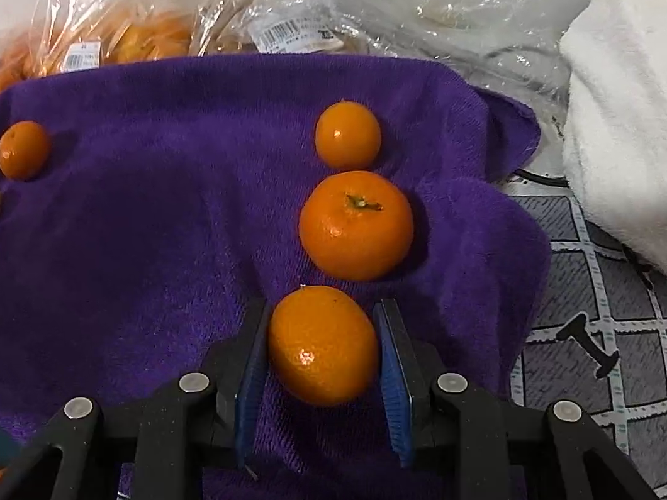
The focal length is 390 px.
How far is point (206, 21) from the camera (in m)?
0.24
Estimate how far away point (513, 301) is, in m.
0.11
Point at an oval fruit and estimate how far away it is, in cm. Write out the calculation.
Location: (323, 343)
Opposite edges: (276, 372), (369, 319)
Span in the image = sqrt((369 - 276)^2 + (372 - 319)^2) = 107 px
Physical span: about 2.9 cm
Depth = focal length * physical span / span in the image = 390 * 2.9 / 107 = 10.6 cm
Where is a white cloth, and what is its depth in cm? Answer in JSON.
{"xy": [638, 90], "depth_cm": 12.8}
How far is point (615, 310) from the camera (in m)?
0.13
